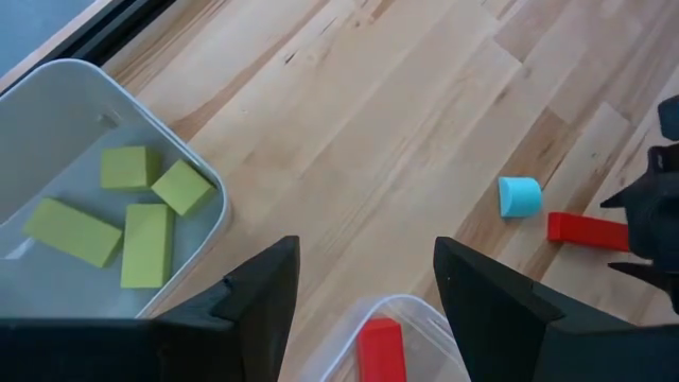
If detections are sorted by top-left-origin y in descending order, which comes first, the yellow-green bar block at <183, 187> or the red block at <380, 335>?
=> the red block
Would the yellow-green bar block at <183, 187> have to move leftward in the picture to reach its centre?
=> no
